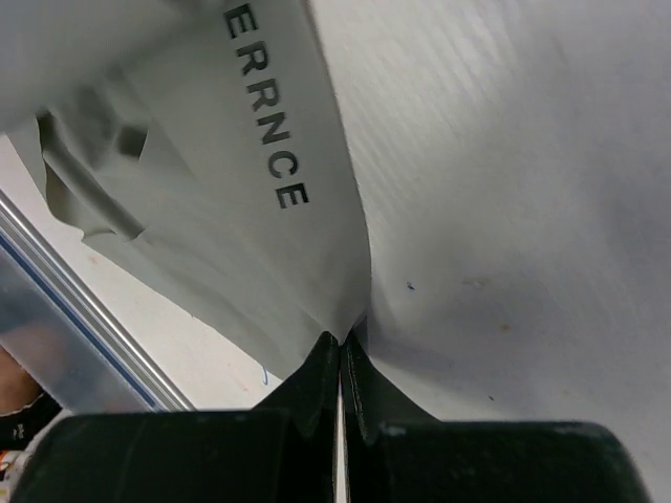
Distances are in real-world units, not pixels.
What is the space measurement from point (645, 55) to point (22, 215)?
1.083 feet

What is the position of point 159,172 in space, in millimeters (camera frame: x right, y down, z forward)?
(-64, -30, 142)

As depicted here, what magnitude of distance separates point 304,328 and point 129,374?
25.9cm

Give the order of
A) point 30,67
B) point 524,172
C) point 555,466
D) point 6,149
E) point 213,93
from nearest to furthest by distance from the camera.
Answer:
1. point 555,466
2. point 524,172
3. point 213,93
4. point 30,67
5. point 6,149

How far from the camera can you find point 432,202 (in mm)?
100

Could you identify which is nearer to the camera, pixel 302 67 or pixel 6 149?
pixel 302 67

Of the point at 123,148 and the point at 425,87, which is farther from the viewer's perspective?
the point at 123,148

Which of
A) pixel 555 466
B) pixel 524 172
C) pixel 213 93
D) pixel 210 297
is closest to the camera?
pixel 555 466

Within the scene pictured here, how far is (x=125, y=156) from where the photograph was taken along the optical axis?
5.78 inches

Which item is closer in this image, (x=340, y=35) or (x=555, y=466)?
(x=555, y=466)

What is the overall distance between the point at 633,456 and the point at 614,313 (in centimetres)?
5.0

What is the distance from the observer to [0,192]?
26.4 cm

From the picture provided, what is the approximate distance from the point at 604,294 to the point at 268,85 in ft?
0.30

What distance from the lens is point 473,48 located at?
7.6cm

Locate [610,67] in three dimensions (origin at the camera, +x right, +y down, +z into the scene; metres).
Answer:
(0.044, -0.031, 0.067)

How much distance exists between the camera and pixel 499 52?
0.244 ft

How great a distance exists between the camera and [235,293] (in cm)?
17.0

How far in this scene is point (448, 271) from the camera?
109mm

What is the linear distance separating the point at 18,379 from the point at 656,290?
0.84 m

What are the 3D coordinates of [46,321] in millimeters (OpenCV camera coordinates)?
(-281, 60, 385)

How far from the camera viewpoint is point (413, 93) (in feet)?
0.29

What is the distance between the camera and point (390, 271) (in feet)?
0.40

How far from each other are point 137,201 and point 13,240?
0.21 meters
